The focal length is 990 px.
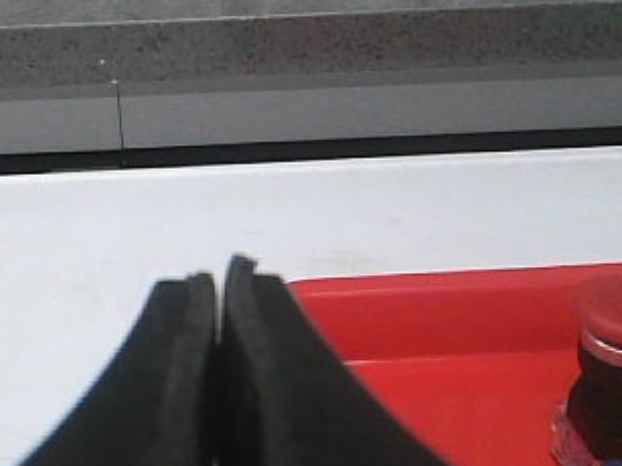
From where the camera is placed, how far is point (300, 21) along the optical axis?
0.600 m

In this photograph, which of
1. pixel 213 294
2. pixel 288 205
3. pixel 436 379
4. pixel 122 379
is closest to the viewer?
pixel 122 379

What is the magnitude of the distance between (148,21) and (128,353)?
1.697ft

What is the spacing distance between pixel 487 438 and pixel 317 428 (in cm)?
34.3

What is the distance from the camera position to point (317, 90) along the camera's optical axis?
63.3cm

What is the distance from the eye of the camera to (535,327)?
18.18 inches

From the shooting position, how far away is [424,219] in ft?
1.897

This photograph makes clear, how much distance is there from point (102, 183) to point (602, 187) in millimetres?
303

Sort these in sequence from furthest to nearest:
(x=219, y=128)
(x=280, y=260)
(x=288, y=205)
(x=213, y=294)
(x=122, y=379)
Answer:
(x=219, y=128) → (x=288, y=205) → (x=280, y=260) → (x=213, y=294) → (x=122, y=379)

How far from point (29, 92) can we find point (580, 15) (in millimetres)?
344

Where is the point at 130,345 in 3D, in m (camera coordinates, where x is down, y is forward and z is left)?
(0.012, 0.104, 0.019)

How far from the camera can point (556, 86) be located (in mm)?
649

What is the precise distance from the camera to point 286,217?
57.9cm

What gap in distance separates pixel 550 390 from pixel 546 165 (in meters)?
0.232

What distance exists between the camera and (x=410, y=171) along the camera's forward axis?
63.3 centimetres

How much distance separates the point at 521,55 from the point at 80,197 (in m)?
0.288

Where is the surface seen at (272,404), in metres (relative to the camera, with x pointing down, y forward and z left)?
(0.015, 0.090, 0.003)

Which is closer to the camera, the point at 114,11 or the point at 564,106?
the point at 114,11

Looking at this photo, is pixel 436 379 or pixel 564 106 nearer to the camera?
pixel 436 379

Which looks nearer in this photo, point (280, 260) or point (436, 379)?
point (436, 379)

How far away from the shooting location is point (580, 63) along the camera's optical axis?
2.091 ft

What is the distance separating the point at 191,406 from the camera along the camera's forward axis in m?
0.093

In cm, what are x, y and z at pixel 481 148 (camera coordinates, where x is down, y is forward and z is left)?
(-5.6, 66.9, -11.2)
